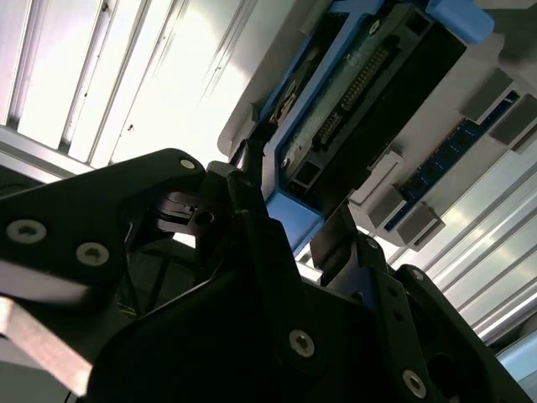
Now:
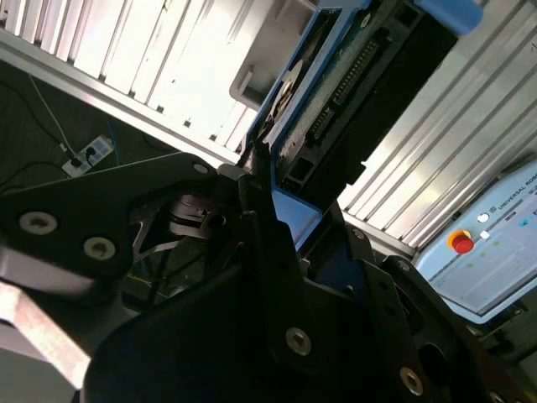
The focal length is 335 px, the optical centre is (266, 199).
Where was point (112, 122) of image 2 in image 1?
hidden
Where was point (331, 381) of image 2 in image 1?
on the gripper
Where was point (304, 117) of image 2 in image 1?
moved
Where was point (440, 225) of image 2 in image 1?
[519, 318]
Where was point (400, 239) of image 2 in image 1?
hidden
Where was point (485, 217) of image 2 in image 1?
out of view
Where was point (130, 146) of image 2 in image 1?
hidden
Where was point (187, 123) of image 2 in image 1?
hidden
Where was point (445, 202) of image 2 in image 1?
[532, 291]
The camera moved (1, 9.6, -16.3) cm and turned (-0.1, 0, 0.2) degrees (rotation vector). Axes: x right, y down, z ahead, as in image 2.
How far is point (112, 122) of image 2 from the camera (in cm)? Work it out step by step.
Same point in image 1: hidden, so can't triangulate
Estimated depth ≈ 128.5 cm
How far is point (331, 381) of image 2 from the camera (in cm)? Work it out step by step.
Same point in image 1: it moves with the camera, so can't triangulate
Estimated depth ≈ 6.6 cm
